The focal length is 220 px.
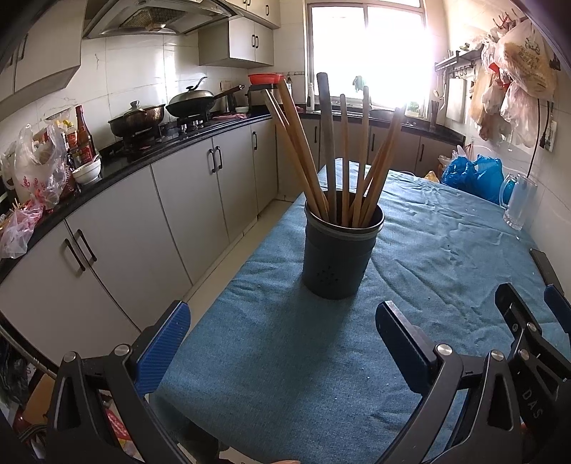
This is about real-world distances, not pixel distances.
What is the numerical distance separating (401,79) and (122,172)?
220.4cm

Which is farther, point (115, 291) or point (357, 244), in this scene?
point (115, 291)

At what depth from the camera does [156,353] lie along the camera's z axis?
0.229 feet

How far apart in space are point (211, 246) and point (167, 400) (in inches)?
44.12

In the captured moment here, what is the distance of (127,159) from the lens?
66.1cm

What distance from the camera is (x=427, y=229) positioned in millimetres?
357

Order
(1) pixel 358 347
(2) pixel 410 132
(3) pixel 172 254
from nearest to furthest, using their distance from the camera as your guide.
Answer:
(1) pixel 358 347
(3) pixel 172 254
(2) pixel 410 132

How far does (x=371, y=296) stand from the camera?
0.245 meters

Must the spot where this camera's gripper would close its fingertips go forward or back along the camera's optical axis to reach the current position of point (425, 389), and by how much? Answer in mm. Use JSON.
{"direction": "back", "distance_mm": 79}

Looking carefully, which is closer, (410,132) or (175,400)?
(175,400)

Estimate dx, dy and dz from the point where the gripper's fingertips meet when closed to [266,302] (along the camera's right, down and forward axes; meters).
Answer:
(-0.019, 0.037, 0.109)

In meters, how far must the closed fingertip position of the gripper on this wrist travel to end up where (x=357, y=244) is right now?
0.097

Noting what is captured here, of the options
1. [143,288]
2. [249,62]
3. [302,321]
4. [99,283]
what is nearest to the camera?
[302,321]

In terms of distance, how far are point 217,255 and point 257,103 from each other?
119.5 centimetres

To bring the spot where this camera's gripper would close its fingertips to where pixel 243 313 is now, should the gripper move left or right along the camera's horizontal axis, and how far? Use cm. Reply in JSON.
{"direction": "left", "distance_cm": 4.4}

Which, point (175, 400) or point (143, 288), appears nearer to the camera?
point (175, 400)

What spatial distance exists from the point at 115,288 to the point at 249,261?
697 millimetres

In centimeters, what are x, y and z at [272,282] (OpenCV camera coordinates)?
(-1.4, 5.3, 26.3)

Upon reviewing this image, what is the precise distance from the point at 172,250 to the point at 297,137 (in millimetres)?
900

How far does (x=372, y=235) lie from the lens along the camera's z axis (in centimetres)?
19.3

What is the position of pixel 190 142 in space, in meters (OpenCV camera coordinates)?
(-0.417, -0.432, 0.853)

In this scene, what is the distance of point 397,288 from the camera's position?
0.824ft

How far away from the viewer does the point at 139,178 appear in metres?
0.654

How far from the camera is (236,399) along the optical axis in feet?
0.495

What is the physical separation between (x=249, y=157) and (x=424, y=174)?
125.0cm

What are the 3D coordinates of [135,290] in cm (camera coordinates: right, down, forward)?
(-60.7, 21.4, 73.1)

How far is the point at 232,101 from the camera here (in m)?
1.553
